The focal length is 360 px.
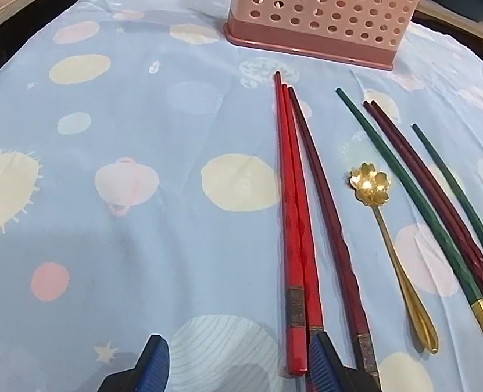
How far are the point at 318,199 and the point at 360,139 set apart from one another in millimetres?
76

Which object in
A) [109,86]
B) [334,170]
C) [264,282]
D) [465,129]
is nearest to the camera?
[264,282]

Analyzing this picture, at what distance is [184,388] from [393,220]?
0.486 feet

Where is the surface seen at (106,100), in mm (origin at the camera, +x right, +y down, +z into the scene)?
(-94, -70, 236)

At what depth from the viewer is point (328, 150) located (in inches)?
9.10

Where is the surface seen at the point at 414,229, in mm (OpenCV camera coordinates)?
(103, 17, 195)

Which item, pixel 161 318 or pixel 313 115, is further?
pixel 313 115

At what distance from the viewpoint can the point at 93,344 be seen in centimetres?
12.7

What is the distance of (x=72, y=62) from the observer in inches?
10.61

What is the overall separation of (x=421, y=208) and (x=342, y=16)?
0.679 ft

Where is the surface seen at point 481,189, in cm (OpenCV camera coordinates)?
(18.8, -1.2, 23.6)

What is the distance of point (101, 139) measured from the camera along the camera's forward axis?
208 mm

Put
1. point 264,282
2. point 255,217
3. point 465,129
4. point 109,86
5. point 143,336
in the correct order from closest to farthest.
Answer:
1. point 143,336
2. point 264,282
3. point 255,217
4. point 109,86
5. point 465,129

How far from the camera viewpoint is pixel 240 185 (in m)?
0.197

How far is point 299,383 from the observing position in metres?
0.128

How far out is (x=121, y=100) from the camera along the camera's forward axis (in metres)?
0.236

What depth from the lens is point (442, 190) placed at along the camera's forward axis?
0.220m

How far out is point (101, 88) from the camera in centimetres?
24.5

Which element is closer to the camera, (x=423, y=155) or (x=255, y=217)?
(x=255, y=217)

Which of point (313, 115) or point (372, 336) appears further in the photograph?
point (313, 115)

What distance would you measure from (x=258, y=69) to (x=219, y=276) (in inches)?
7.85

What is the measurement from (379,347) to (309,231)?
6.7 cm

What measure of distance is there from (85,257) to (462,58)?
62.2 centimetres
